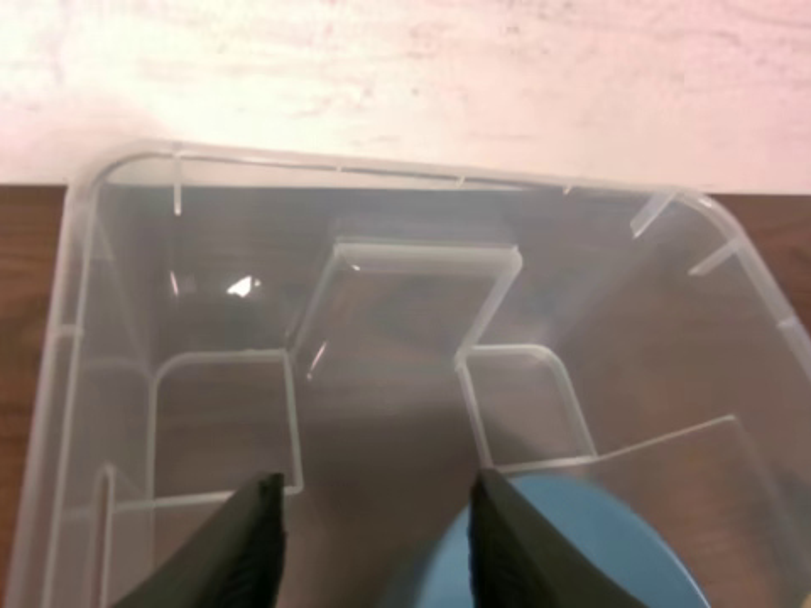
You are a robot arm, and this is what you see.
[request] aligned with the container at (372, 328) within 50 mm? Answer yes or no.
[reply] No.
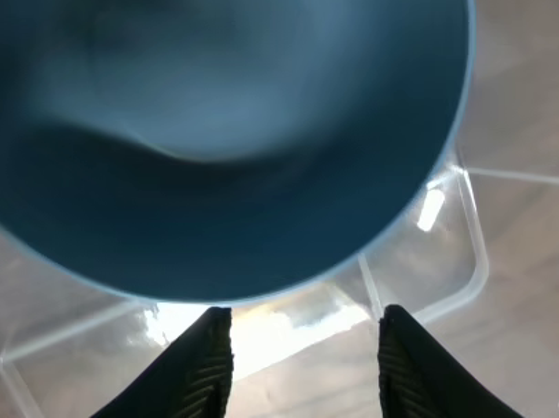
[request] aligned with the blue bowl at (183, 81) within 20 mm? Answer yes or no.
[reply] No.
